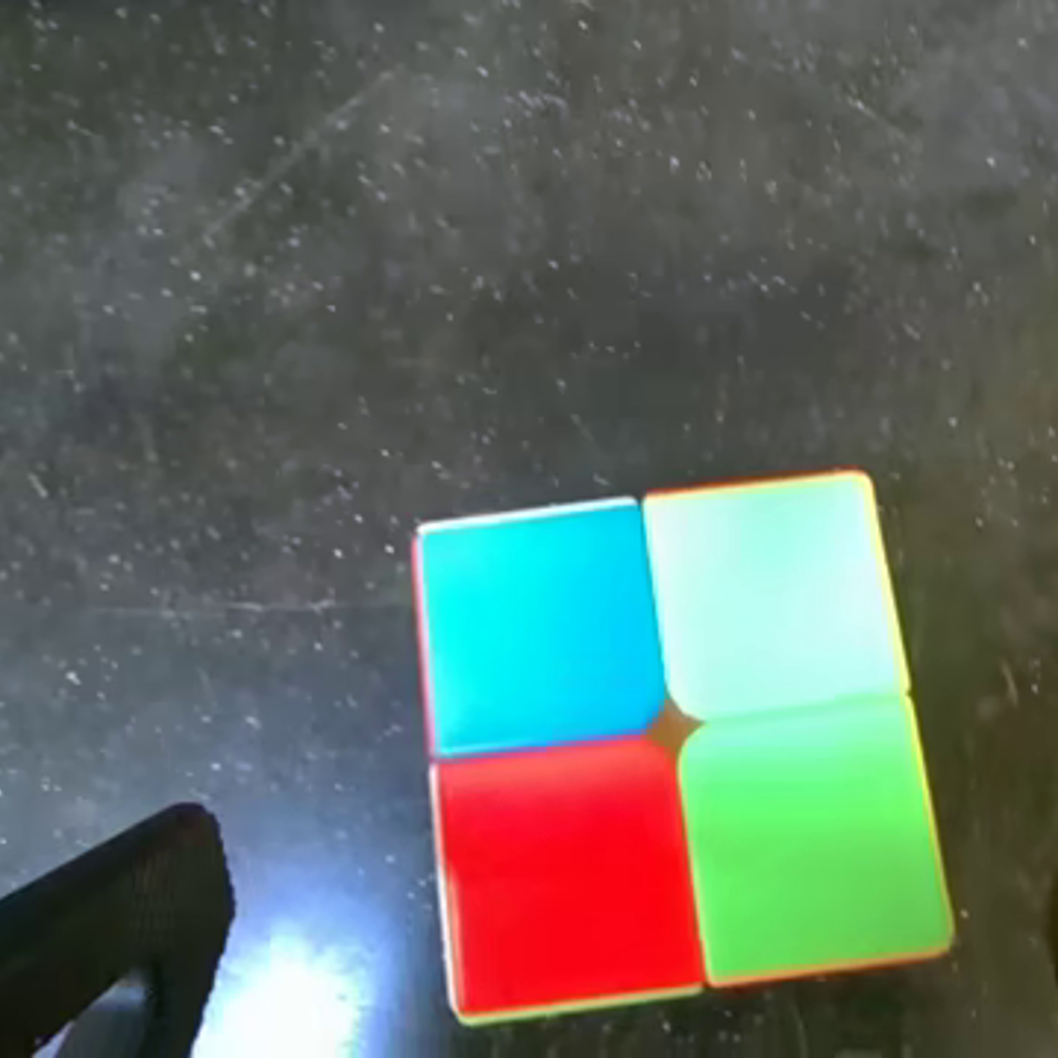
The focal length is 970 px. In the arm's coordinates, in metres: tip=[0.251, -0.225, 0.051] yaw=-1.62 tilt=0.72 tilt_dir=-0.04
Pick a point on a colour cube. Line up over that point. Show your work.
Colour cube: at (689, 847)
Where the gripper would land: (644, 833)
Error right in the image ≈ 0.004 m
Error up in the image ≈ -0.001 m
Image right, in the arm's axes = (cos(yaw), sin(yaw)) = (cos(-1.62), sin(-1.62)) = (-0.049, -0.999)
Image up, in the arm's axes = (-sin(yaw), cos(yaw)) = (0.999, -0.049)
Move = error right × image right + error up × image up = 0.004 × (-0.049, -0.999) + (-0.001) × (0.999, -0.049) = (-0.001, -0.004) m
Goal = tip + move = (0.251, -0.225) + (-0.001, -0.004) = (0.250, -0.229) m
Distance to move = √((-0.001)² + (-0.004)²) = 0.004 m
Already lined up (within 0.02 m)? 0.004 < 0.02, so yes
